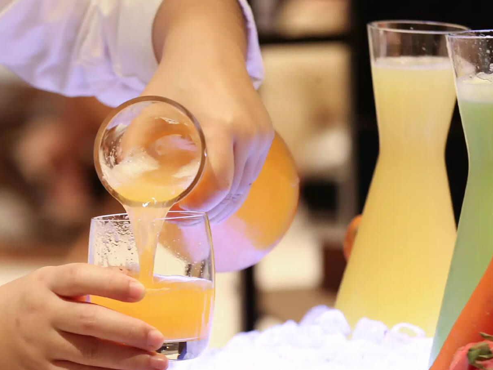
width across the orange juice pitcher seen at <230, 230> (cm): 12.6
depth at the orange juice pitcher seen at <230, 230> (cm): 96.9
